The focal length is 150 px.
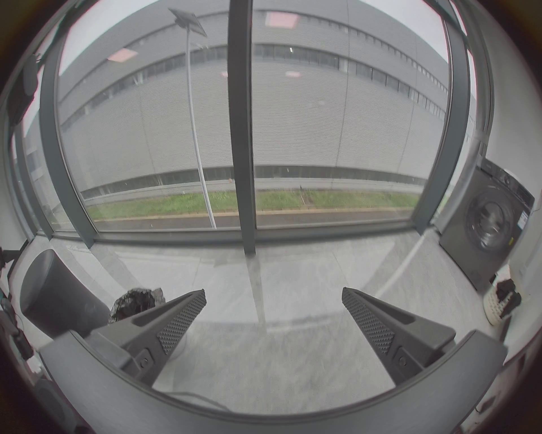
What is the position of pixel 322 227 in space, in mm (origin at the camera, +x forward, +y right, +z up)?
(893, 332, -62)

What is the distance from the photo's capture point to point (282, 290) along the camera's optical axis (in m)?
0.62

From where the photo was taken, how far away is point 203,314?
520 mm

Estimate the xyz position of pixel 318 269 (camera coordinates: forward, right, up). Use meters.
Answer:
(0.710, 0.248, -0.269)

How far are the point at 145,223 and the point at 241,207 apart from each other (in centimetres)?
73.9

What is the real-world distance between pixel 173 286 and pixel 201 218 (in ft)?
1.34

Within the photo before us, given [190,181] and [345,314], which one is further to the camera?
[190,181]

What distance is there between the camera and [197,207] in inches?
30.65

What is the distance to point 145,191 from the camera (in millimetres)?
679

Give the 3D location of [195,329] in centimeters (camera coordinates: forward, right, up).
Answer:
(46.3, -30.3, -45.4)

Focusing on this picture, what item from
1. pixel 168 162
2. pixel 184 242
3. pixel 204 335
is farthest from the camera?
pixel 184 242

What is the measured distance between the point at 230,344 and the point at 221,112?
940mm

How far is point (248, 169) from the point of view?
53.1 centimetres

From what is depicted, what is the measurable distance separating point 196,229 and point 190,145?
50.1 cm

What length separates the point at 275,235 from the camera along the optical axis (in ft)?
2.77

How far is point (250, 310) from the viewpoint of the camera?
549 mm

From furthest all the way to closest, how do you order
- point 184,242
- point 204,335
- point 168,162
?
point 184,242 → point 168,162 → point 204,335

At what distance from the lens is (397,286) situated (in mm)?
585

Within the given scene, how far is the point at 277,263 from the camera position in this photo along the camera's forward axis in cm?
74.2

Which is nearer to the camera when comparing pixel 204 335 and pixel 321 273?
pixel 204 335

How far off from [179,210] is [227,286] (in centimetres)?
52.0

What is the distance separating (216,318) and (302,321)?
1.166ft

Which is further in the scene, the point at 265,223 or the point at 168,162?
the point at 265,223
